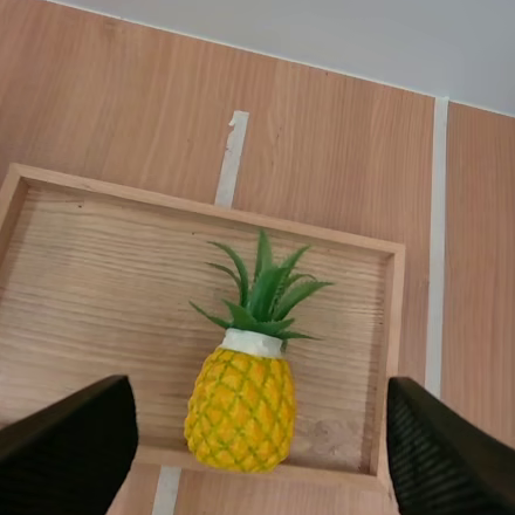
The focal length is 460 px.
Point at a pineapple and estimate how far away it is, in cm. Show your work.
Position in the image: (240, 420)
Edge pixels: (218, 467), (271, 247)
Size in pixels = sqrt((271 - 218)**2 + (467 - 247)**2) = 226 px
Physical size ~ 12.0 cm
Distance from the camera = focal length * physical size / size in pixels = 460 * 12.0 / 226 = 24.4 cm
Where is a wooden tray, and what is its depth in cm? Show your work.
Position in the image: (89, 268)
Edge pixels: (156, 461), (183, 201)
Size in pixels = sqrt((183 - 156)**2 + (461 - 201)**2) = 261 px
Physical size ~ 15.8 cm
Distance from the camera = focal length * physical size / size in pixels = 460 * 15.8 / 261 = 27.8 cm
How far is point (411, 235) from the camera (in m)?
0.348
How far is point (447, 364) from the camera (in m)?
0.324
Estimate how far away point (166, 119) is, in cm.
33.5
